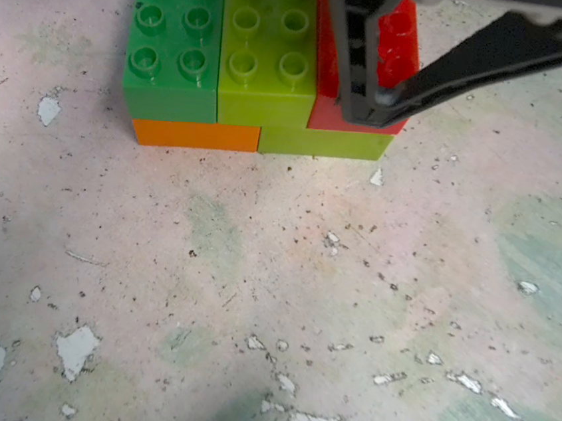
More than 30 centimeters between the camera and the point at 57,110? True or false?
false

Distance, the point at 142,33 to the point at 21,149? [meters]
roughly 0.070 meters

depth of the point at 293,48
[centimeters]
roughly 14.6 centimeters

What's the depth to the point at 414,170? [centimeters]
roughly 18.1 centimeters

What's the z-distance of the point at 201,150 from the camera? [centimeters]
roughly 17.3 centimeters

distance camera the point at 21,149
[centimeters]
roughly 16.4 centimeters

